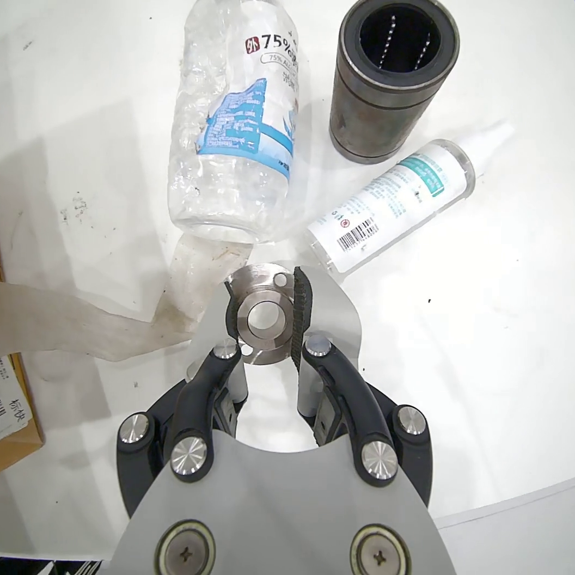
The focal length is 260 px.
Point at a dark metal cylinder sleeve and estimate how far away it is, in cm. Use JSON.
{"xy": [391, 81], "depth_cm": 10.3}
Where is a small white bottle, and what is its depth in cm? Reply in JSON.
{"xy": [397, 208], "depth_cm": 13.5}
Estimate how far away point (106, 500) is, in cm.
18.8
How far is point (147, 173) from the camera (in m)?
0.189
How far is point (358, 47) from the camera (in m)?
0.105
